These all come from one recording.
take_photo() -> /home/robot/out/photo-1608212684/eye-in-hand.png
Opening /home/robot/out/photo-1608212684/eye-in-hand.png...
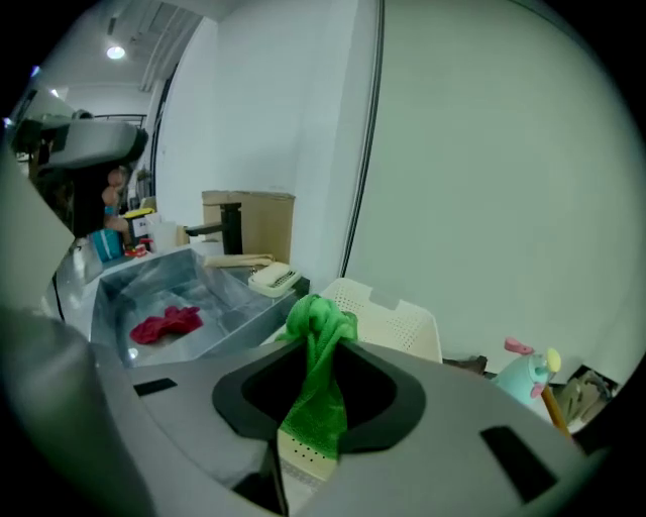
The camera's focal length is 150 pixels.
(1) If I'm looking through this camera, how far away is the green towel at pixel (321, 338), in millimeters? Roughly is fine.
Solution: 99 millimetres.
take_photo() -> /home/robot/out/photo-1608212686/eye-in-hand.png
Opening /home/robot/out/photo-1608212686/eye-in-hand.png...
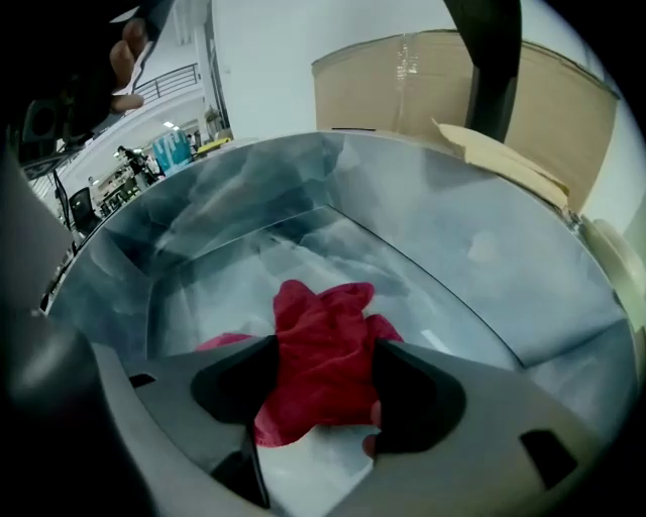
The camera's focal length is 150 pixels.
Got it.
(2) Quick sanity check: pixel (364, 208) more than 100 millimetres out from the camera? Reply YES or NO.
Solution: YES.
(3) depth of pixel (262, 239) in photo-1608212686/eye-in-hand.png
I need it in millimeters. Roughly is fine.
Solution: 224 millimetres.
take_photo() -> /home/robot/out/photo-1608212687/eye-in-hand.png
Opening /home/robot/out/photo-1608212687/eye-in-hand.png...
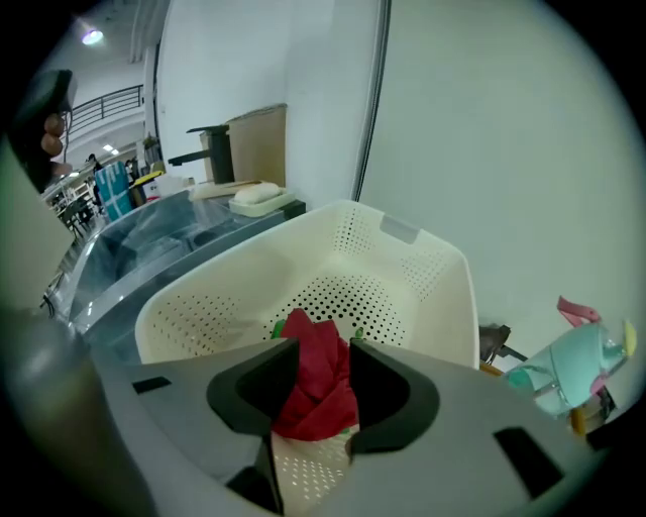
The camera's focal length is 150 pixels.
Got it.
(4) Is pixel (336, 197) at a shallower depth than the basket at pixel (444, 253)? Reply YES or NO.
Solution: NO.
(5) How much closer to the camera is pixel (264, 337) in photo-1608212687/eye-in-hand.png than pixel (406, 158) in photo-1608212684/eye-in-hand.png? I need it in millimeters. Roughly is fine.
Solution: 172 millimetres.
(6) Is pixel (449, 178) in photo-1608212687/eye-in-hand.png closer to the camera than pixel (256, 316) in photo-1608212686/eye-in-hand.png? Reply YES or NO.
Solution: NO.
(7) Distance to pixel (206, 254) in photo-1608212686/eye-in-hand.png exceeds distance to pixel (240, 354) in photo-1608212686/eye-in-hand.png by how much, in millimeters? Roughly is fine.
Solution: 145 millimetres.
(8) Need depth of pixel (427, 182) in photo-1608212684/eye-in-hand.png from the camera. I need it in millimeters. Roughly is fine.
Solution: 387 millimetres.
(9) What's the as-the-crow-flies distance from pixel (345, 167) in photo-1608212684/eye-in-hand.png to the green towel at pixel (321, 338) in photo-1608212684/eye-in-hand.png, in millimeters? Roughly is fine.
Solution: 422 millimetres.
